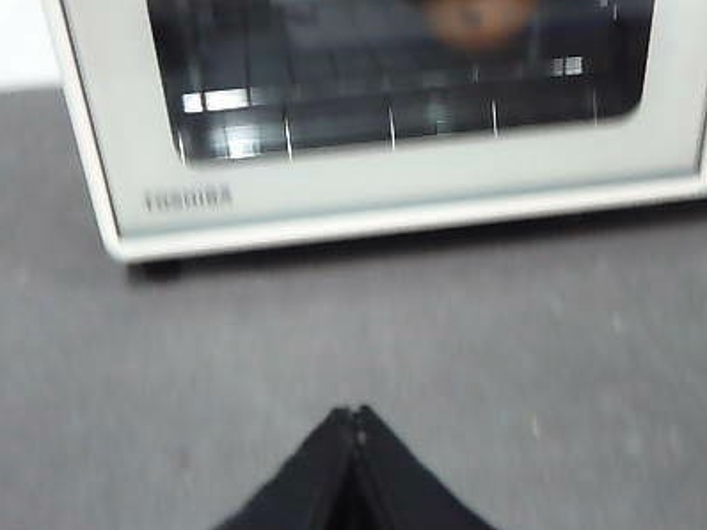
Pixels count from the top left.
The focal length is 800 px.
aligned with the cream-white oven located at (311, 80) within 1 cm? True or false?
False.
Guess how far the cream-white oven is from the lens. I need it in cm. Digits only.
36.7
